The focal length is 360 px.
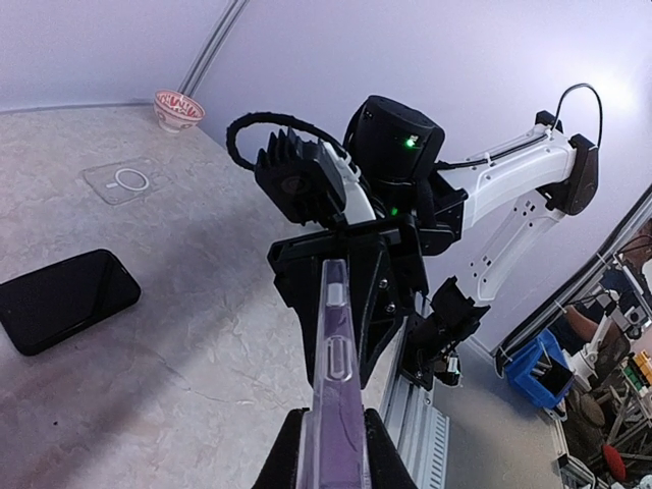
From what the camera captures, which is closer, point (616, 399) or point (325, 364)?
point (325, 364)

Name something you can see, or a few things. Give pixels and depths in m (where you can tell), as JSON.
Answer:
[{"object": "phone case", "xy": [336, 387], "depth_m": 0.080}, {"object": "white ring", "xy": [123, 182]}]

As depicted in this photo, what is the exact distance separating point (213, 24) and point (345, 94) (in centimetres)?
37.2

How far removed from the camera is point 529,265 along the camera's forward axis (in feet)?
2.343

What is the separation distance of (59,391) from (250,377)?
198 mm

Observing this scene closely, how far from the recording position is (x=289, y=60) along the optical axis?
733 millimetres

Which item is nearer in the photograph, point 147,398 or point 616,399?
point 147,398

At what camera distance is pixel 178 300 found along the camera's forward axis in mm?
379

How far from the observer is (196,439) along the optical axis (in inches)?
10.60

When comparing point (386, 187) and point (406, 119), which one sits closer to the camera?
point (406, 119)

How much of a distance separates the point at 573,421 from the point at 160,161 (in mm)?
3286

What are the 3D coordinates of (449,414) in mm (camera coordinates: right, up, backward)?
(197, -272, -514)

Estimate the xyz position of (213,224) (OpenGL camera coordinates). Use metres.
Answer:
(-0.173, 0.031, -0.529)

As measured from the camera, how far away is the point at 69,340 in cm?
25.6

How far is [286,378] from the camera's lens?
39.1cm

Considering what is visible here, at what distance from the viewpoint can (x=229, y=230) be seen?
0.543 m

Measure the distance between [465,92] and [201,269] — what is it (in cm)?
59.5

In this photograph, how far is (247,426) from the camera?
0.312m
